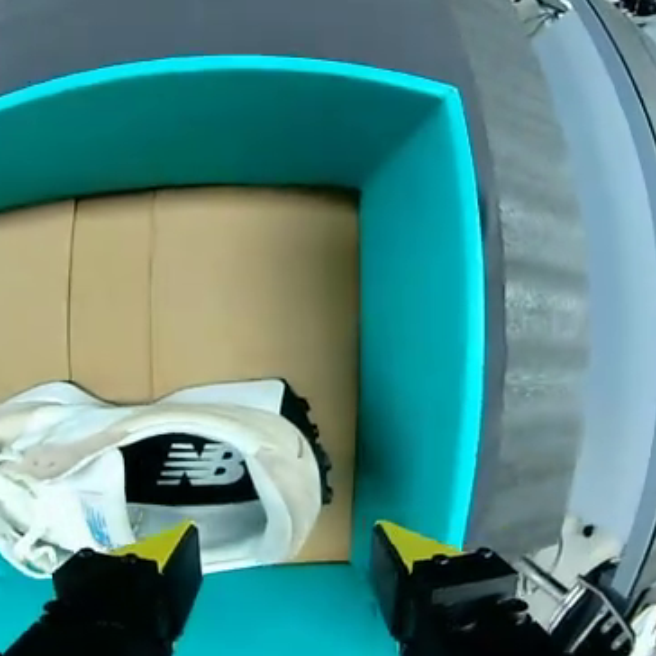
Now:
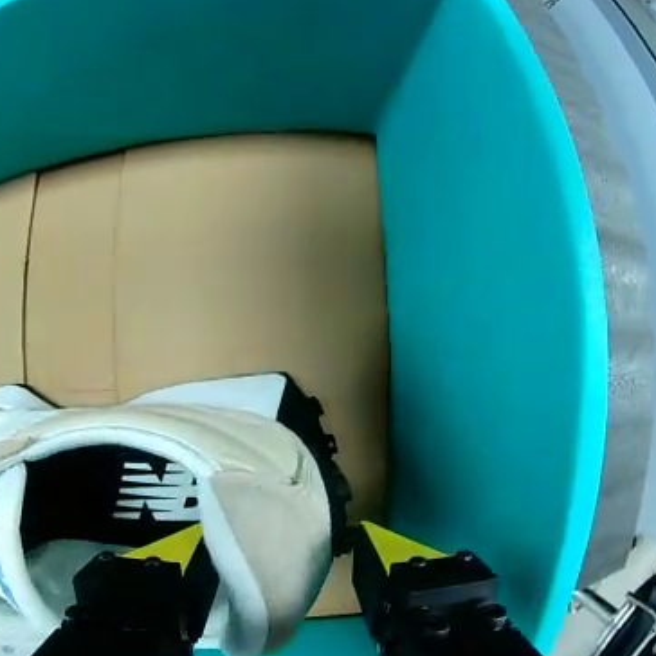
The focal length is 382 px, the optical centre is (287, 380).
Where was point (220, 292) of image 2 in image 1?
[235, 313]
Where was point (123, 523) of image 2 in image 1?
[165, 488]
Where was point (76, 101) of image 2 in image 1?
[123, 152]
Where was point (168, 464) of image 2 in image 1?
[207, 443]
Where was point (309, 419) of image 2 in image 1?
[300, 413]
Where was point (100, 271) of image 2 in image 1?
[137, 290]
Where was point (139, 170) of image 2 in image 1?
[168, 207]
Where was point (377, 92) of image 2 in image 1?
[365, 162]
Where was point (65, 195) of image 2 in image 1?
[103, 222]
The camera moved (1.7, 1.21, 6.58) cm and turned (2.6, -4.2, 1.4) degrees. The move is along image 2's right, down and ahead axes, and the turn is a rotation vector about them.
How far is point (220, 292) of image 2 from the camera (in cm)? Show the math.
In image 1: (235, 313)
Lens distortion: small
With the camera's turn undone = (235, 313) rotated by (-2.6, 4.2, -1.4) degrees = (262, 332)
Disparity in x = 262 - 220 = 42 px
Pixels from centre = 262 - 287 = -25 px
Depth = (focal length * move right - pixels from centre * move ahead) / disparity = (382 * 1.7 - (-25) * 6.58) / 42 = (649.4 - (-164.5)) / 42 = 813.9 / 42 = 19.4 cm
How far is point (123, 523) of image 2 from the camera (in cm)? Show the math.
In image 1: (165, 488)
Lens distortion: too large to triangulate
Depth ≈ 14.8 cm
